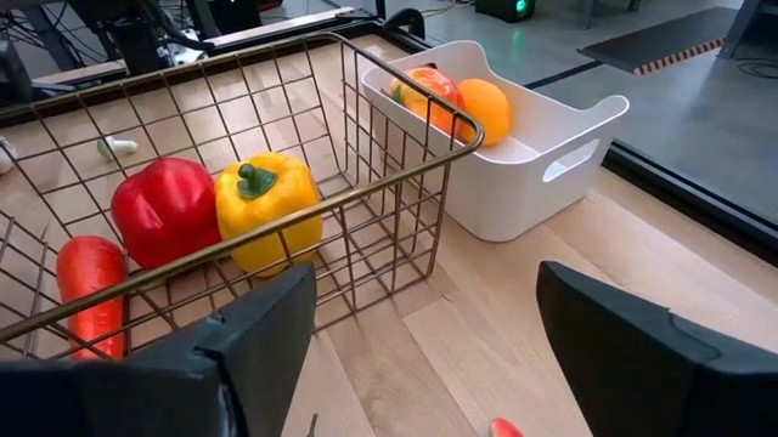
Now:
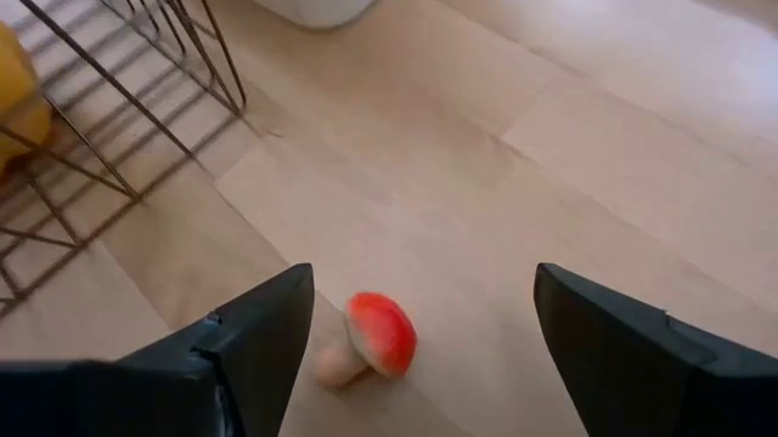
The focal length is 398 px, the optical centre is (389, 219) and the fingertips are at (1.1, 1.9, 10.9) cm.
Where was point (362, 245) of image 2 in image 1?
[497, 391]
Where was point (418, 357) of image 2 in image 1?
out of view
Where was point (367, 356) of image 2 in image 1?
out of view
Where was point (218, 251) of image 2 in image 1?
[399, 363]
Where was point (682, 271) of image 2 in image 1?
out of view
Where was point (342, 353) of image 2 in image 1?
out of view
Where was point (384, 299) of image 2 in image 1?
[513, 426]
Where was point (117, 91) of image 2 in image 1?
[351, 242]
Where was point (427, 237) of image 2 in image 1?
[542, 398]
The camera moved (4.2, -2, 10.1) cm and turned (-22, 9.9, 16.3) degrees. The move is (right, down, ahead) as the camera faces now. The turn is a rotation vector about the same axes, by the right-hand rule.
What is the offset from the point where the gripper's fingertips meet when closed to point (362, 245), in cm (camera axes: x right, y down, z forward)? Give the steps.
Match in image 1: (497, 391)
Lens distortion: small
Without the rotation = (497, 391) rotated by (22, -9.9, -16.3) degrees = (440, 204)
Disparity in x = 440 − 362 = 78 px
Pixels from centre = 440 − 389 = 51 px
Depth = (focal length × move right − pixels from centre × move ahead) / disparity = (398 × 4.2 − 51 × 10.1) / 78 = (1671.6 − 515.1) / 78 = 1156.5 / 78 = 14.8 cm
Right of the camera = (x − centre x) × depth / focal length = (362 − 389) × 14.8 / 398 = -1.0 cm
Down from the camera = (y − centre y) × depth / focal length = (245 − 219) × 14.8 / 398 = 1.0 cm
From the fingertips = (right, down, depth) − fingertips = (-1.0, 1.0, 14.8) − (1.1, 1.9, 10.9) = (-2.1, -0.9, 3.9) cm
Between the fingers? no
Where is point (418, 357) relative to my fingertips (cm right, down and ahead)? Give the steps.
Match in image 1: out of view, so can't triangulate
Estimated depth ≈ 13.5 cm
Right of the camera = (x − centre x) × depth / focal length = (418 − 389) × 13.5 / 398 = 1.0 cm
Down from the camera = (y − centre y) × depth / focal length = (357 − 219) × 13.5 / 398 = 4.7 cm
From the fingertips = (right, down, depth) − fingertips = (1.0, 4.7, 13.5) − (1.1, 1.9, 10.9) = (-0.1, 2.8, 2.6) cm
Between the fingers? no
